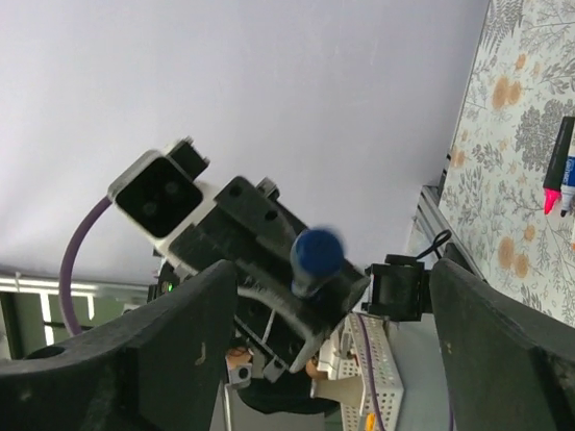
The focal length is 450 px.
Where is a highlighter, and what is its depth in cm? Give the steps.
Location: (563, 142)
Edges: (546, 214), (566, 117)
Size in the image = sqrt((566 - 546)^2 + (214 - 117)^2) = 99 px
Actual size ≈ 9.8 cm
Depth = focal length * actual size / size in the image = 450 * 9.8 / 99 = 44.5 cm
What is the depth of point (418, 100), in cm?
83.7
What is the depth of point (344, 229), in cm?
94.2
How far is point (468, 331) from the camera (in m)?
0.10
